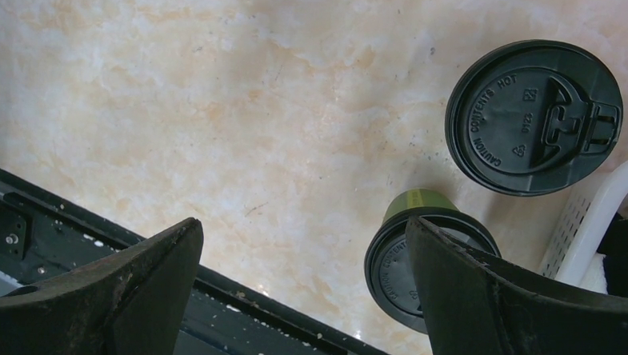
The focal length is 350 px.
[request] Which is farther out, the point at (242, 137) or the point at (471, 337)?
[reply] The point at (242, 137)
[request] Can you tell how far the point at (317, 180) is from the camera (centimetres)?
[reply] 35.0 centimeters
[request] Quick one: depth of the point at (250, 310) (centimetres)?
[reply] 41.2 centimeters
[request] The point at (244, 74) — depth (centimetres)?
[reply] 34.0 centimeters
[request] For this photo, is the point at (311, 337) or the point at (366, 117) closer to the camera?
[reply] The point at (366, 117)
